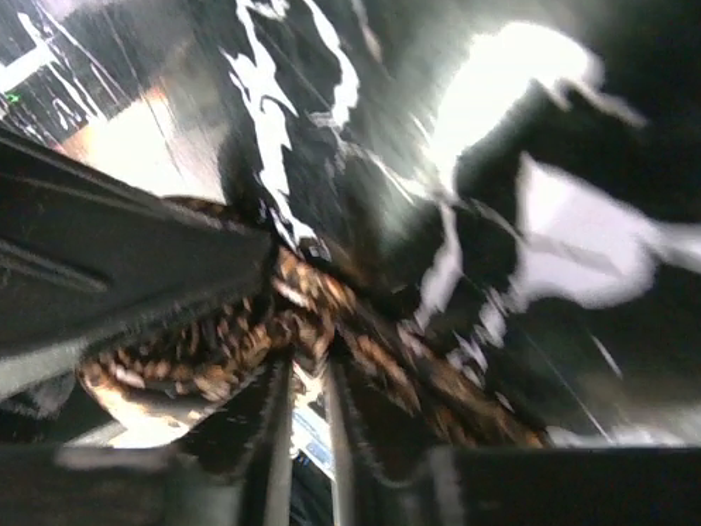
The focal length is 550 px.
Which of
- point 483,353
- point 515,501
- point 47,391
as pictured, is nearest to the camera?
point 515,501

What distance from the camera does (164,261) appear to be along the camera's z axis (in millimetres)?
116

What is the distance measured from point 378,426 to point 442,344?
2.1 centimetres

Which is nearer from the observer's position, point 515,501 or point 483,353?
point 515,501

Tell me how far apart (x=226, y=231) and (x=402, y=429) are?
0.197 ft

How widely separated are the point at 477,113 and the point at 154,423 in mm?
102

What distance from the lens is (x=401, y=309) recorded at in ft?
0.340

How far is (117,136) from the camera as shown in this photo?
169mm

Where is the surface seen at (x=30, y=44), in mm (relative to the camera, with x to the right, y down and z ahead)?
(-97, -67, 163)

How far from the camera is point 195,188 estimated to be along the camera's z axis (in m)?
0.146

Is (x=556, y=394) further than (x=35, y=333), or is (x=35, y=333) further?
(x=35, y=333)

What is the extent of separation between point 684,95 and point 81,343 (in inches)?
4.21

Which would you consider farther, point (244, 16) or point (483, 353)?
point (483, 353)

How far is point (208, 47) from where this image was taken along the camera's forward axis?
0.081 metres

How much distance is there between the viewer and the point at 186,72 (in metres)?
0.094

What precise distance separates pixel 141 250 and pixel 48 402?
67 mm

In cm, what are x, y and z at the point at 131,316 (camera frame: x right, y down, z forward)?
(-4.5, 1.1, 11.0)

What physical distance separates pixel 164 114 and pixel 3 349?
0.058 m

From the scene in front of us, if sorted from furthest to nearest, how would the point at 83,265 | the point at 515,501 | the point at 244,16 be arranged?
the point at 83,265
the point at 244,16
the point at 515,501

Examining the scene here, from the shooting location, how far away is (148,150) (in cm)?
15.4

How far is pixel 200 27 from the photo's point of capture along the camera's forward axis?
0.255 ft

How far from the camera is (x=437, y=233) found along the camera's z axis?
0.073 meters

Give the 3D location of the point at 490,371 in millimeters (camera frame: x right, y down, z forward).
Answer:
(24, 18, 95)
